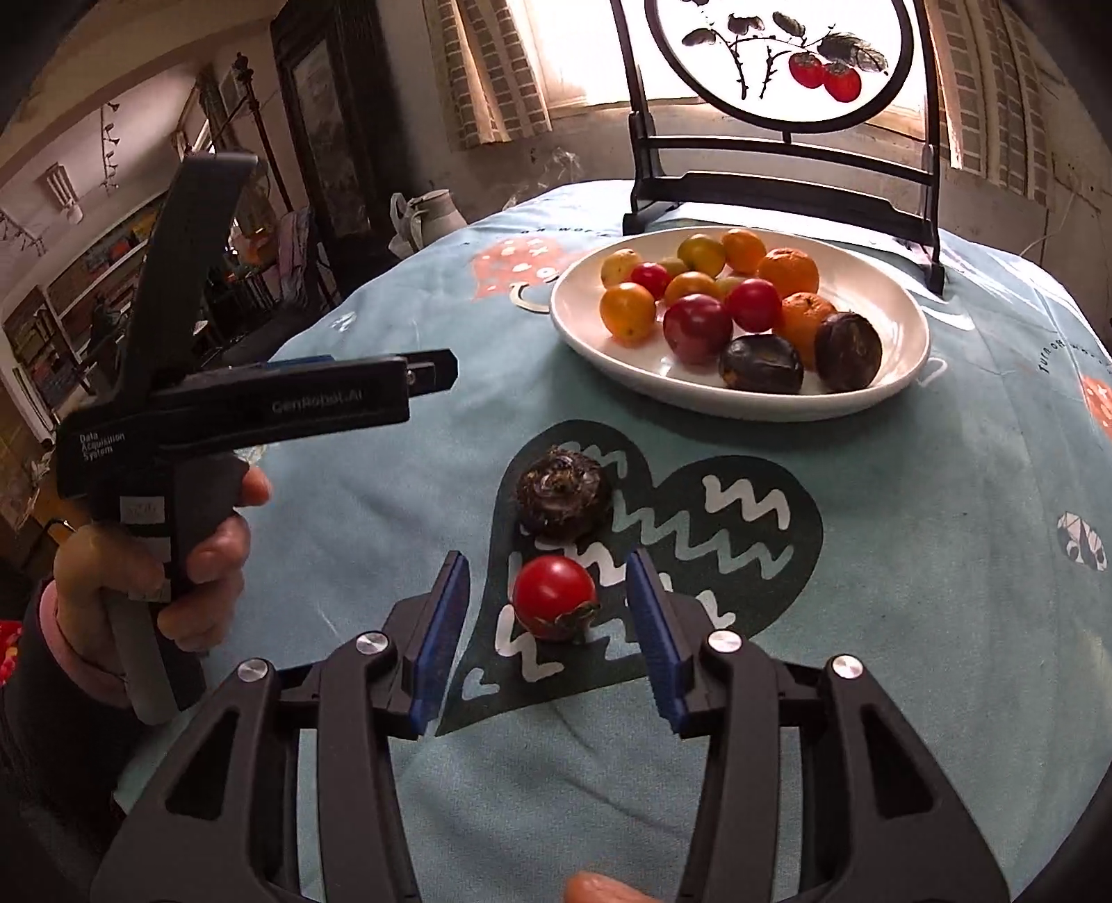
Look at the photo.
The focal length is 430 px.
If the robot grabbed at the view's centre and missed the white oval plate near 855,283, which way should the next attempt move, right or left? right
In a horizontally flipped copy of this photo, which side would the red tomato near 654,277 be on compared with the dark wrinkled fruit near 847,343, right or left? right
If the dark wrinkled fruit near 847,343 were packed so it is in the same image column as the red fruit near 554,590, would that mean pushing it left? yes
